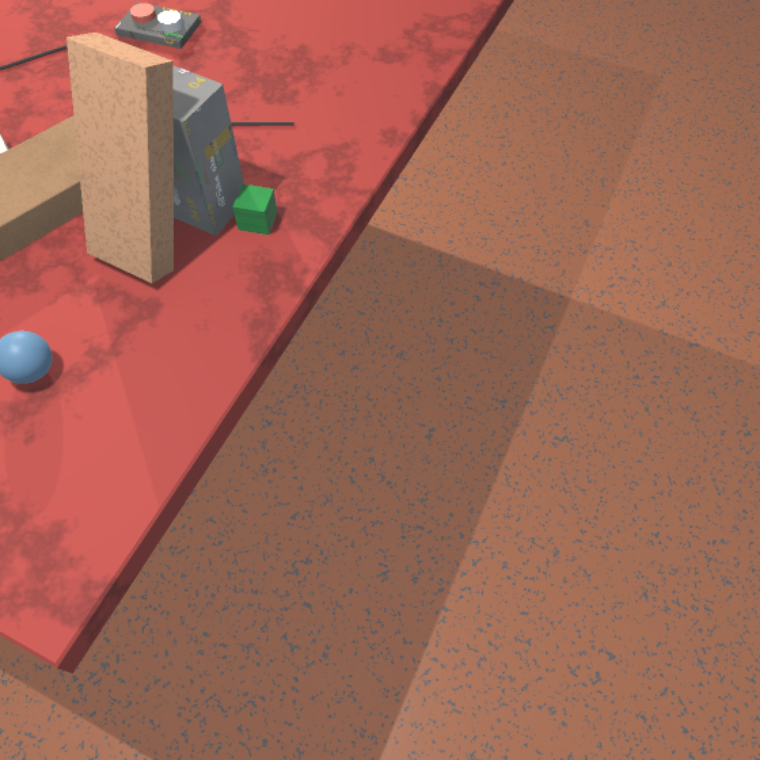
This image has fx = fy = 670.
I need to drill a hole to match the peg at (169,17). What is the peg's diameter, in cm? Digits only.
2.5
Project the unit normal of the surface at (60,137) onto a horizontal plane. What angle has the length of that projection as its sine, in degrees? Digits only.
0
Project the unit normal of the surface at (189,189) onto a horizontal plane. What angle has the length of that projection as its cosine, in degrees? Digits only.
0
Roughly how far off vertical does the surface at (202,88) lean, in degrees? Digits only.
90
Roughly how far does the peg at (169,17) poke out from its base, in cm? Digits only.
1.0
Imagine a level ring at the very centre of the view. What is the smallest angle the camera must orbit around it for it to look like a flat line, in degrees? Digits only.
59
